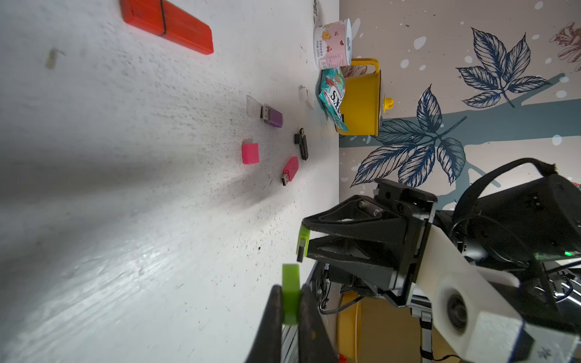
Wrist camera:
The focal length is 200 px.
Please compare pixel (278, 71) and pixel (160, 225) and say which is nearer to the camera.
A. pixel (278, 71)
B. pixel (160, 225)
B
Please compare pixel (110, 155) and pixel (198, 252) and say which is nearer to the camera.
A. pixel (110, 155)
B. pixel (198, 252)
A
Please compare pixel (319, 52) and pixel (349, 345) and say which is nearer to the camera.
A. pixel (319, 52)
B. pixel (349, 345)
A
I need the actual distance from pixel (319, 52) to pixel (278, 71), not the on-screen one.
A. 4.0 cm
B. 18.4 cm
C. 1.9 cm
D. 8.6 cm
B
Is pixel (204, 232) less than 30 cm from the camera?
A. No
B. Yes
B
Straight-line distance, pixel (204, 232) to pixel (349, 345)?
A. 52.8 cm
B. 79.4 cm
B
Judging from the image, how far is pixel (110, 155) from pixel (198, 252)?
A. 14.4 cm
B. 8.0 cm
B
